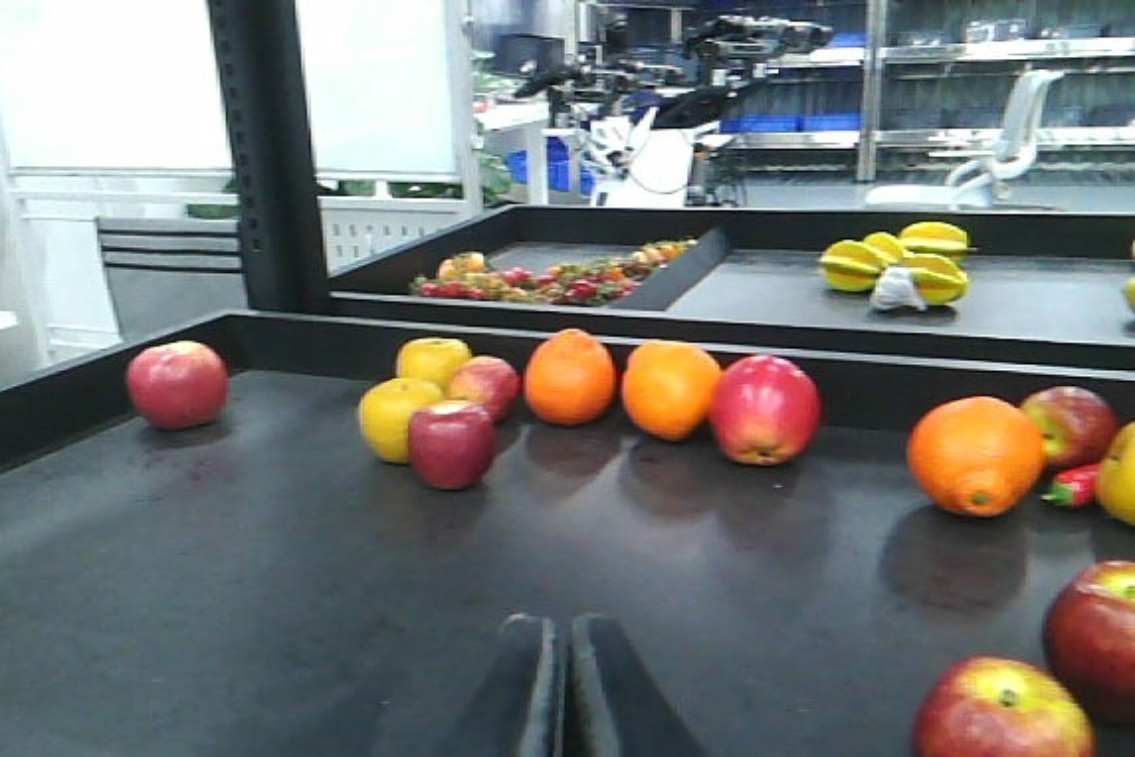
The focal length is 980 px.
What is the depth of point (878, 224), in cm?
165.6
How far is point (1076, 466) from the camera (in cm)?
80.8
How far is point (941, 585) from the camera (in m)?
0.681
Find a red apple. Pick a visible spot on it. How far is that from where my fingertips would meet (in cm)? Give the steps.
Where the fingertips would meet: pixel (560, 692), depth ~ 12.0 cm
Red apple: pixel (1122, 625), depth ~ 50.3 cm
Forward = object depth - fingertip depth = 50.3 - 12.0 = 38.3 cm
Right of the fingertips ~ 28.6 cm
Down from the fingertips ~ 6.0 cm
Total distance = sqrt(forward**2 + right**2 + down**2) = sqrt(38.3**2 + 28.6**2 + 6.0**2) = 48.2 cm
